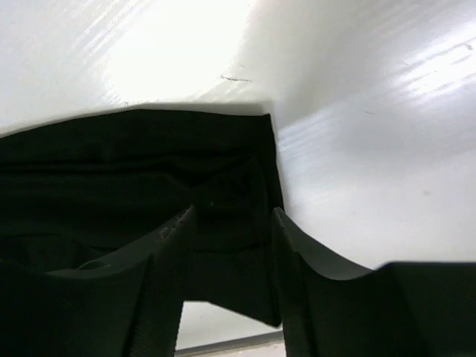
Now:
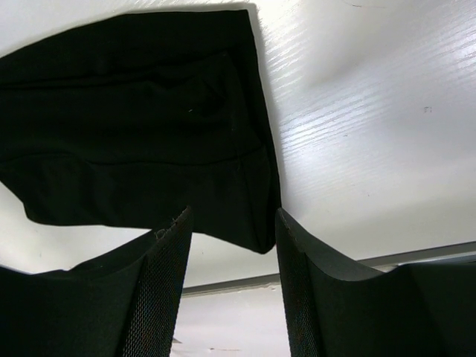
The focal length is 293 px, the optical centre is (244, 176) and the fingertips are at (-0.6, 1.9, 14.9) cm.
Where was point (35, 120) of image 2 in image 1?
[23, 203]
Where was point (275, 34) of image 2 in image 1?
[293, 134]
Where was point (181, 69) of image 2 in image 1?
[199, 162]
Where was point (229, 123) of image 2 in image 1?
[252, 217]
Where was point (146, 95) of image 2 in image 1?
[160, 184]
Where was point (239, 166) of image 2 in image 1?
[262, 254]
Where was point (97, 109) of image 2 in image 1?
[100, 194]
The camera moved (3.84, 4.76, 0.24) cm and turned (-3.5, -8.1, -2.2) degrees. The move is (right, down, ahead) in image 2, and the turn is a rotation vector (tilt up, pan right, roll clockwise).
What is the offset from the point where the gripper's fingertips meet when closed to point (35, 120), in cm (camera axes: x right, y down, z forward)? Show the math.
Same point in image 1: (23, 203)
Lens distortion: small
With the camera's turn undone = (23, 203) rotated by (3.5, 8.1, 2.2) degrees = (82, 176)
Parallax in y = 176 - 120 = 56 px
Pixels from centre = 176 - 176 = 0 px
Depth = (focal length · move down - pixels from centre · move ahead) / parallax = (293 · 4.76 - 0 · 0.24) / 56 = (1394.68 - 0) / 56 = 1394.68 / 56 = 24.9 cm
Right of the camera ≈ -18.1 cm
Down from the camera ≈ -4.8 cm
Offset = (right, down, depth) - fingertips = (-18.1, -4.8, 24.9) - (-0.6, 1.9, 14.9) = (-17.5, -6.7, 10.0) cm
Would the fingertips close on that exact spot? no
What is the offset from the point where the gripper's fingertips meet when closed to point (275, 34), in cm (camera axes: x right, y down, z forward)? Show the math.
Same point in image 1: (293, 134)
Lens distortion: small
With the camera's turn undone = (293, 134) rotated by (3.5, 8.1, 2.2) degrees = (340, 117)
Parallax in y = 117 - 34 = 83 px
Pixels from centre = 117 - 176 = -59 px
Depth = (focal length · move down - pixels from centre · move ahead) / parallax = (293 · 4.76 - (-59) · 0.24) / 83 = (1394.68 - (-14.16)) / 83 = 1408.84 / 83 = 17.0 cm
Right of the camera = (x - centre x) · depth / focal length = (275 - 244) · 17.0 / 293 = 1.8 cm
Down from the camera = (y - centre y) · depth / focal length = (34 - 176) · 17.0 / 293 = -8.2 cm
Offset = (right, down, depth) - fingertips = (1.8, -8.2, 17.0) - (-0.6, 1.9, 14.9) = (2.4, -10.1, 2.1) cm
Would the fingertips close on that exact spot? no
